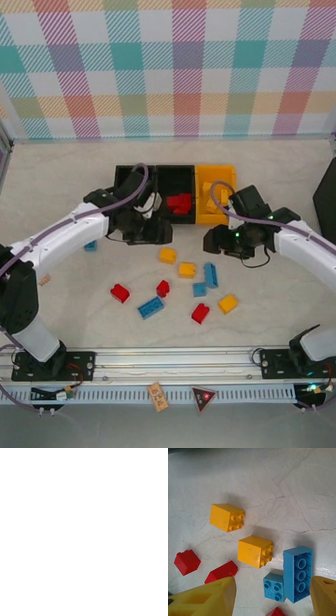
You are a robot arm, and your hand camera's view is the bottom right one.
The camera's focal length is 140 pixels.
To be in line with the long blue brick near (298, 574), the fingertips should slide 3 cm to the right.
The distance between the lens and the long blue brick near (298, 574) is 16 cm.
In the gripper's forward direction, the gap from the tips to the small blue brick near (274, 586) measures 7 cm.
